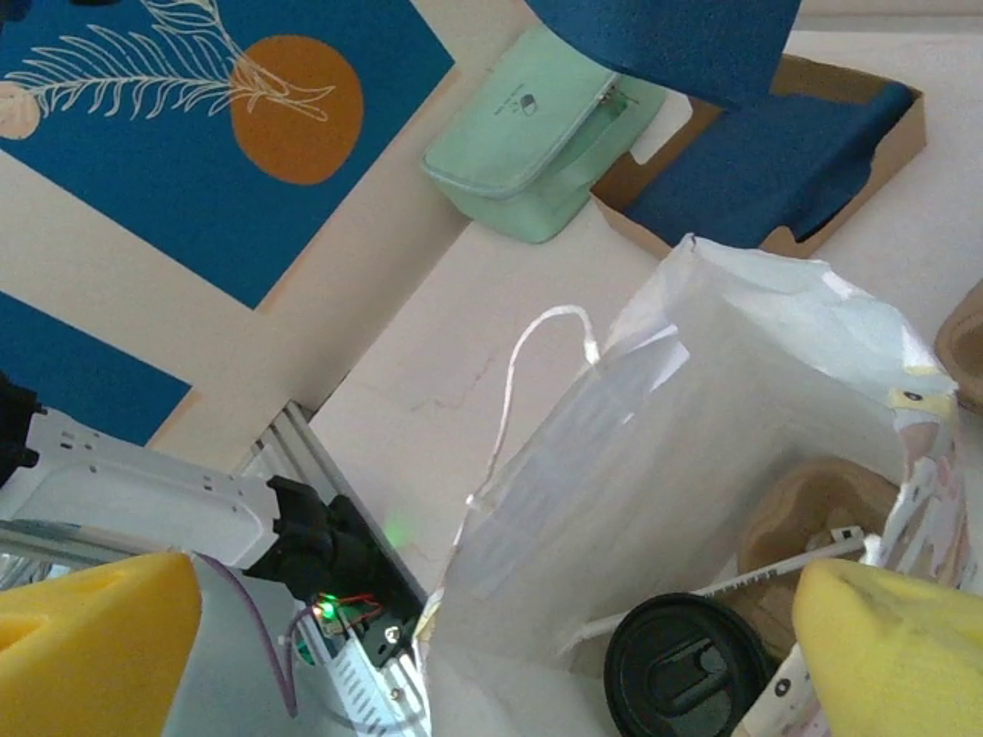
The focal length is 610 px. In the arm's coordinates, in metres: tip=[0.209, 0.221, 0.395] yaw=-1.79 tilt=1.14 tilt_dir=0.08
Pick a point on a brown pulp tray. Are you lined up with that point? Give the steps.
Brown pulp tray: at (799, 522)
Going straight down, the gripper lands at: (830, 725)
Error right in the picture ≈ 0.017 m (measured parallel to the ground, though from here the point appears left of the landing spot)
Error up in the picture ≈ 0.113 m
Picture right, in the arm's axes = (cos(yaw), sin(yaw)) = (cos(-1.79), sin(-1.79)) = (-0.217, -0.976)
Picture up, in the arm's axes = (-sin(yaw), cos(yaw)) = (0.976, -0.217)
Move = error right × picture right + error up × picture up = 0.017 × (-0.217, -0.976) + 0.113 × (0.976, -0.217) = (0.107, -0.041) m
Target = tip + move = (0.209, 0.221) + (0.107, -0.041) = (0.316, 0.180) m
Length of the move = √(0.107² + (-0.041)²) = 0.115 m
Lined up (within 0.02 m)? 0.115 ≥ 0.02, so no
